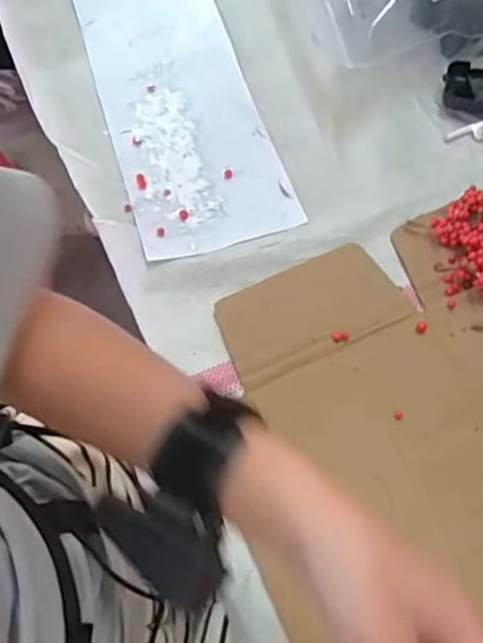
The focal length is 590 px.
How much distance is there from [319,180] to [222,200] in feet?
0.305

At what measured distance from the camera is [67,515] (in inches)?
15.89

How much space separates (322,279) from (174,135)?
0.712 ft

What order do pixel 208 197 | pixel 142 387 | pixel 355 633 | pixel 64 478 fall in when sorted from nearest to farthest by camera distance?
pixel 355 633 → pixel 142 387 → pixel 64 478 → pixel 208 197

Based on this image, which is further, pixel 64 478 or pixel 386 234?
pixel 386 234

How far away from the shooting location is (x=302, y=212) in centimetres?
53.6

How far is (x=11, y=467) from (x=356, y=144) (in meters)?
0.404

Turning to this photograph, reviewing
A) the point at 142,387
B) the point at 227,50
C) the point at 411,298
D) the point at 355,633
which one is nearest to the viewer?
the point at 355,633

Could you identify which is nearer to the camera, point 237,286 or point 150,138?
point 237,286

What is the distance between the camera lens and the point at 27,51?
2.160ft

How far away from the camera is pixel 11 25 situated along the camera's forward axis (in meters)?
0.663

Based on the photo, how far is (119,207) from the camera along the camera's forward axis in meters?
0.562

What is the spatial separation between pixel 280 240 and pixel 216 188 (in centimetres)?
9.1

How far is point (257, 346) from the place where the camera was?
487mm

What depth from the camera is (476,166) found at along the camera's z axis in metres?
0.559

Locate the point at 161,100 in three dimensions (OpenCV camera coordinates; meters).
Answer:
(-0.078, -0.221, 0.615)

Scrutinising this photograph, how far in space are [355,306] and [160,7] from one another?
409 millimetres

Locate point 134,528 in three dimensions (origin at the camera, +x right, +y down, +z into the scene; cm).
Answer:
(-4.8, 9.4, 27.1)

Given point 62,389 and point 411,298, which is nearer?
point 62,389

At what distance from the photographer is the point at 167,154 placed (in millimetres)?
586

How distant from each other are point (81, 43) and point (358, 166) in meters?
0.341

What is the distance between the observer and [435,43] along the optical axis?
1.899 feet

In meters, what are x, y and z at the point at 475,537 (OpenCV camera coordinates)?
(0.170, 0.157, 0.407)
